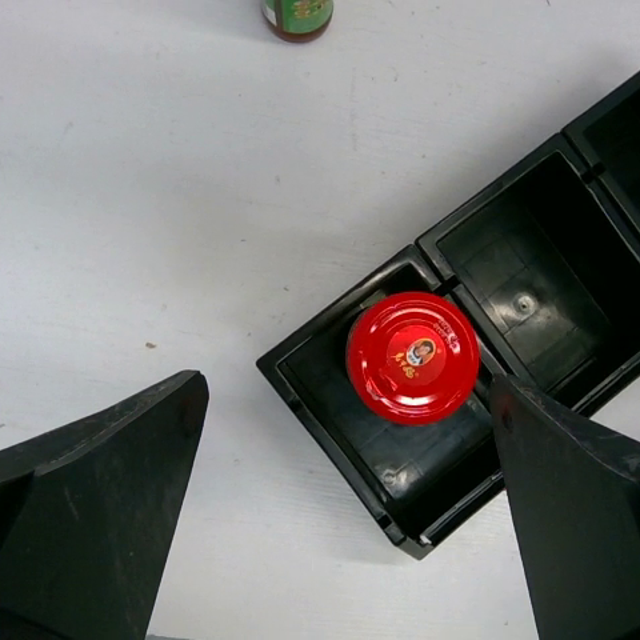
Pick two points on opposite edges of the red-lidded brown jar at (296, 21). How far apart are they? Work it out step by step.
Real span ≈ 4.4 cm
Edges: (268, 21), (330, 21)
Apparent span = 330 − 268 = 62 px
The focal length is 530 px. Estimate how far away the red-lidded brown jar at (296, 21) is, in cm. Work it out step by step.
Distance = focal length × real span ÷ apparent span = 530 × 4.4 ÷ 62 = 37.6 cm
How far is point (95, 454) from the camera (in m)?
0.091
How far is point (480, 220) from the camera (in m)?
0.403
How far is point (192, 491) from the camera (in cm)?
38.0
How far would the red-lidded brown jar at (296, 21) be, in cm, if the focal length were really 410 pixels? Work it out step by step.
Distance = focal length × real span ÷ apparent span = 410 × 4.4 ÷ 62 = 29.1 cm
